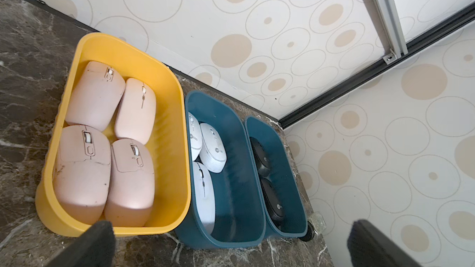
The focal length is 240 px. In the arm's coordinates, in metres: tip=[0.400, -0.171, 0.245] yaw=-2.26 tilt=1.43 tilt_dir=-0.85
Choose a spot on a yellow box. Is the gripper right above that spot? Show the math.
Yellow box: pixel (101, 47)
Going straight down, the gripper lands: below the image
Error right in the image ≈ -0.078 m
Error up in the image ≈ 0.268 m
Image right, in the arm's axes = (cos(yaw), sin(yaw)) = (cos(-2.26), sin(-2.26)) = (-0.636, -0.772)
Image up, in the arm's axes = (-sin(yaw), cos(yaw)) = (0.772, -0.636)
Move = error right × image right + error up × image up = -0.078 × (-0.636, -0.772) + 0.268 × (0.772, -0.636) = (0.257, -0.110) m
New position = tip + move = (0.400, -0.171) + (0.257, -0.110) = (0.657, -0.281) m
Length of the move = √(0.257² + (-0.110)²) = 0.280 m
Lined up (within 0.02 m)? 0.280 ≥ 0.02, so no
